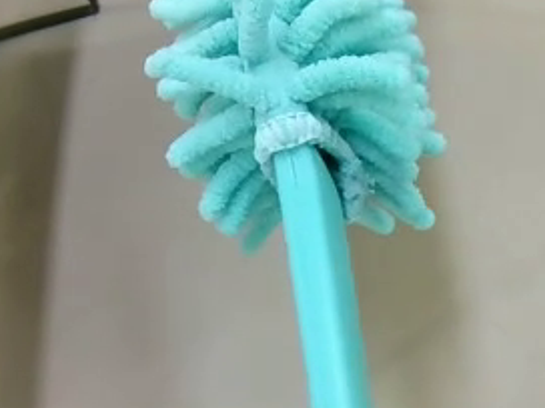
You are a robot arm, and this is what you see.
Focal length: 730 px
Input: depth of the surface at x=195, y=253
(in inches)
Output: That's 17.2 inches.
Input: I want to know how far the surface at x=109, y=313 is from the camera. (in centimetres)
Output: The camera is 43.6 centimetres from the surface at x=109, y=313.
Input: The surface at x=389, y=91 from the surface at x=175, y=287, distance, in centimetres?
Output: About 29.8 centimetres, straight-line.
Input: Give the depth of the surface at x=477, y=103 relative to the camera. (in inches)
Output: It's about 17.1 inches away.
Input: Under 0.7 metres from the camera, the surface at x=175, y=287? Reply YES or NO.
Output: YES
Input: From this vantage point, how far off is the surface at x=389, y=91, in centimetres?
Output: Around 15.5 centimetres.
